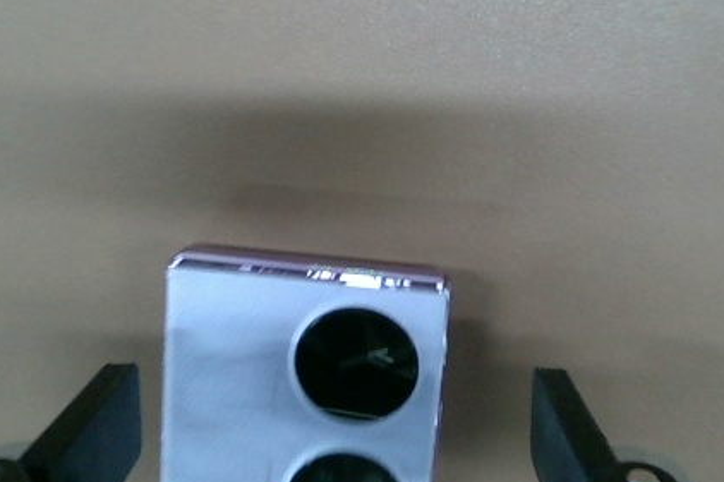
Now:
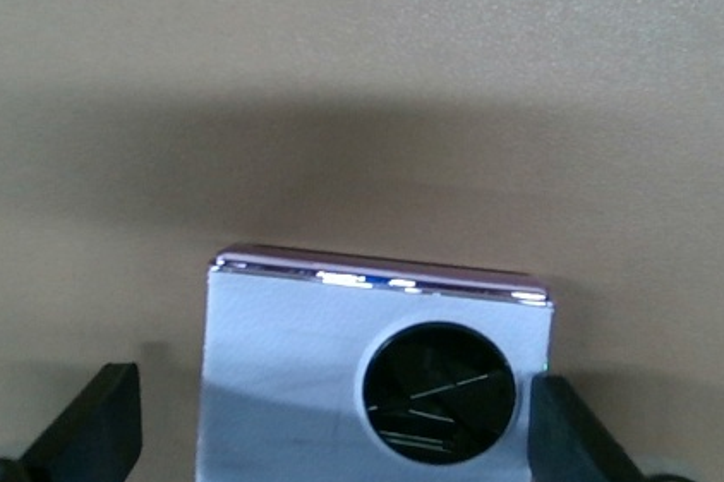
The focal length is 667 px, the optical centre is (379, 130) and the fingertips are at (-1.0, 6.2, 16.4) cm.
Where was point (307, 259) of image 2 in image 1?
[250, 256]
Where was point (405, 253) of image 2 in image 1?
[332, 251]
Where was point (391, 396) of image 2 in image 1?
[318, 366]
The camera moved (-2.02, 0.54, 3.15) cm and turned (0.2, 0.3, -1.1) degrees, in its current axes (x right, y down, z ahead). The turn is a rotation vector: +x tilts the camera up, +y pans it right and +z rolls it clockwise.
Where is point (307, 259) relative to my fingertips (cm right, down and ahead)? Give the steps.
Same point in image 1: (250, 256)
Lens distortion: small
Corrected for the turn = (250, 256) rotated by (-0.2, -0.3, 1.1) degrees = (244, 256)
Parallax in x = 244 - 307 = -63 px
Pixels from centre = 244 - 379 = -135 px
Depth = (focal length × move right - pixels from centre × move ahead) / parallax = (667 × (-2.02) - (-135) × 3.15) / (-63) = (-1347.34 - (-425.25)) / (-63) = -922.09 / (-63) = 14.6 cm
Right of the camera = (x - centre x) × depth / focal length = (307 - 379) × 14.6 / 667 = -1.6 cm
Down from the camera = (y - centre y) × depth / focal length = (259 - 130) × 14.6 / 667 = 2.8 cm
From the fingertips = (right, down, depth) - fingertips = (-1.6, 2.8, 14.6) - (-1.0, 6.2, 16.4) = (-0.6, -3.4, -1.8) cm
Between the fingers? no
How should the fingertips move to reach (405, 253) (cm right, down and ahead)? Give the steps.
Same point in image 1: (332, 251)
Lens distortion: small
Corrected for the turn = (332, 251) rotated by (-0.2, -0.3, 1.1) degrees = (326, 252)
Parallax in x = 326 - 405 = -79 px
Pixels from centre = 326 - 379 = -53 px
Depth = (focal length × move right - pixels from centre × move ahead) / parallax = (667 × (-2.02) - (-53) × 3.15) / (-79) = (-1347.34 - (-166.95)) / (-79) = -1180.39 / (-79) = 14.9 cm
Right of the camera = (x - centre x) × depth / focal length = (405 - 379) × 14.9 / 667 = 0.6 cm
Down from the camera = (y - centre y) × depth / focal length = (253 - 130) × 14.9 / 667 = 2.7 cm
From the fingertips = (right, down, depth) - fingertips = (0.6, 2.7, 14.9) - (-1.0, 6.2, 16.4) = (1.6, -3.5, -1.5) cm
Between the fingers? no
